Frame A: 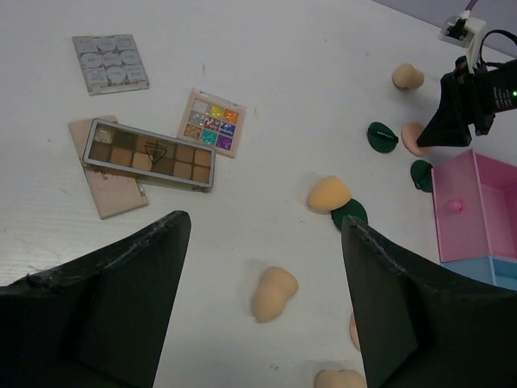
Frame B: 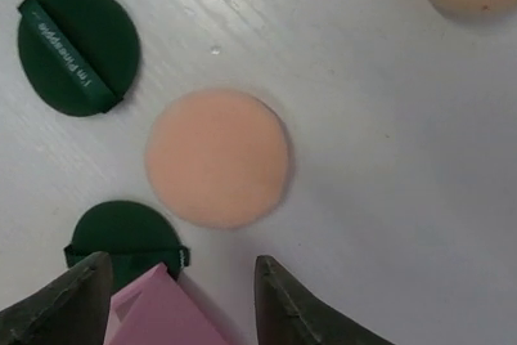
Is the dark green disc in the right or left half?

left

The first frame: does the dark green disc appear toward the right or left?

right

